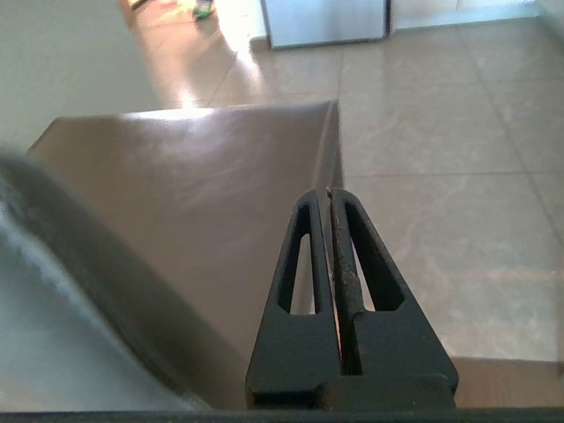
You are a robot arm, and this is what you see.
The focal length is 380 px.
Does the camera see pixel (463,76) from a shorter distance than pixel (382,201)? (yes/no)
no
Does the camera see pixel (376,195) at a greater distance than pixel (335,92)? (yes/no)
no
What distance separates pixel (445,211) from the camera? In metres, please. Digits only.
1.047
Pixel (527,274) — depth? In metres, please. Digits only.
0.867
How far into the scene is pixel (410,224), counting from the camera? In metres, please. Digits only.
1.029
